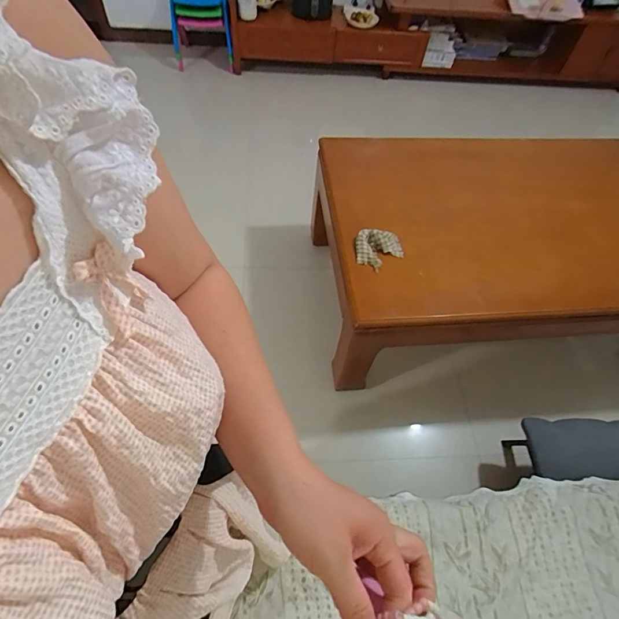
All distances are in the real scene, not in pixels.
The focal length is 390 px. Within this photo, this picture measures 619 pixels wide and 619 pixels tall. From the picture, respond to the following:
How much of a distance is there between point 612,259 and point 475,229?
1.346ft

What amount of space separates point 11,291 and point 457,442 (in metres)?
1.428

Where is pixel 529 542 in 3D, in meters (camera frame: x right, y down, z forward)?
(0.464, 0.491, 0.822)

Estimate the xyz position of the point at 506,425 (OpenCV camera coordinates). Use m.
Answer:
(0.684, 0.403, 1.354)

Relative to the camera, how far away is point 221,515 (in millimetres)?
366

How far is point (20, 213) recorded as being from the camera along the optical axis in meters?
0.164

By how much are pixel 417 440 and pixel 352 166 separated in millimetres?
1012

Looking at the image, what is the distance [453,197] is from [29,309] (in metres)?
1.299

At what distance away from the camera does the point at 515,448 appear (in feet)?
4.314

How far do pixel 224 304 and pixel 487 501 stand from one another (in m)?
0.852

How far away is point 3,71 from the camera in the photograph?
0.139m

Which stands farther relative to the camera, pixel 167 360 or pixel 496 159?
pixel 496 159

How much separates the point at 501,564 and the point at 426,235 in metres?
0.846

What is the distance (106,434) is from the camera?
0.651ft

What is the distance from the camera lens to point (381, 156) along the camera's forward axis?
56.83 inches

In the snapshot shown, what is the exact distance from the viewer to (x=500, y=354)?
154.4cm

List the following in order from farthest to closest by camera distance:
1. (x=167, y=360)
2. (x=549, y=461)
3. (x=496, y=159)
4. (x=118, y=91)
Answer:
(x=496, y=159)
(x=549, y=461)
(x=167, y=360)
(x=118, y=91)

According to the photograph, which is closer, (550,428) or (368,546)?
(368,546)

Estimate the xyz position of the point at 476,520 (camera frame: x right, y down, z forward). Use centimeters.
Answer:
(36.2, 45.7, 84.3)

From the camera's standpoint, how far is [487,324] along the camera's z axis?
110.8 cm

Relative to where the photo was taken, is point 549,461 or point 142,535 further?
point 549,461

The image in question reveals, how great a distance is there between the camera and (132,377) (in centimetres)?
21.6

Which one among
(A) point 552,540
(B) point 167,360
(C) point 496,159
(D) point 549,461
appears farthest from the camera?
(C) point 496,159
